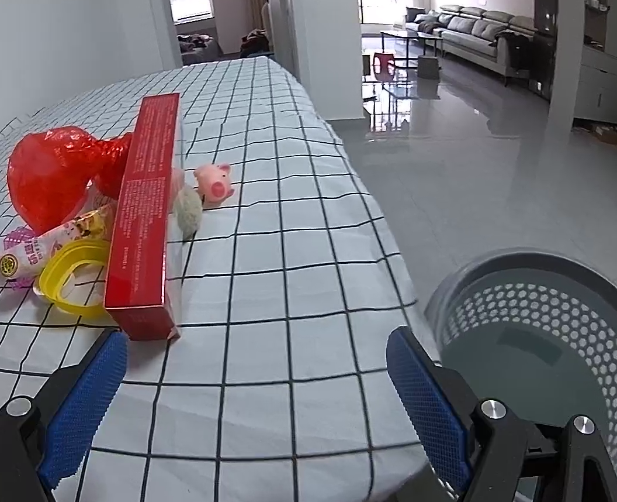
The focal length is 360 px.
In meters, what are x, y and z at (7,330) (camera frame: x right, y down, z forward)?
(-0.244, 0.068, 0.213)

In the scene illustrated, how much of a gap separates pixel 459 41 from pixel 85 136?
5271 mm

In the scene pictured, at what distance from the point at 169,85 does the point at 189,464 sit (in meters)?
0.886

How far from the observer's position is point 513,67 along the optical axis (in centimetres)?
336.4

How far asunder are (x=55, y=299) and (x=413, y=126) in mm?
2589

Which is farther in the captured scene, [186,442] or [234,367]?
[234,367]

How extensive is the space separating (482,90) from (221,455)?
13.473 ft

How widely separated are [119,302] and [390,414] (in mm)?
159

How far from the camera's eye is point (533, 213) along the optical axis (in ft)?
5.223

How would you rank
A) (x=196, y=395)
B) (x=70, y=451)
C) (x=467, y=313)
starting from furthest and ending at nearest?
(x=467, y=313) > (x=196, y=395) > (x=70, y=451)

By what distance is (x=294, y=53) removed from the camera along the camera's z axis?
211.9 cm

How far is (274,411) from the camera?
180mm

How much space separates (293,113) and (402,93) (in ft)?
9.963

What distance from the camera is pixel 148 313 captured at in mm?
182

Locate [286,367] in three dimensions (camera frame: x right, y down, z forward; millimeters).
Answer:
(-12, 68, 203)

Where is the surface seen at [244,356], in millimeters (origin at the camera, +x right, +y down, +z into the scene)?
(-38, 64, 209)

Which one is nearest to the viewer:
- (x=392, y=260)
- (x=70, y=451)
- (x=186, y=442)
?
(x=70, y=451)

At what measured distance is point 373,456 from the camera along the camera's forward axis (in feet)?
0.525

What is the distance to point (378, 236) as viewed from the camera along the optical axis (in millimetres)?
290

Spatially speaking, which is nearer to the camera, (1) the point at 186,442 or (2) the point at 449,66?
(1) the point at 186,442

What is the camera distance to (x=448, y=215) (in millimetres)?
1599

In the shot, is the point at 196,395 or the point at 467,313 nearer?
the point at 196,395

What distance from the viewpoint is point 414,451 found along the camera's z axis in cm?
16.4
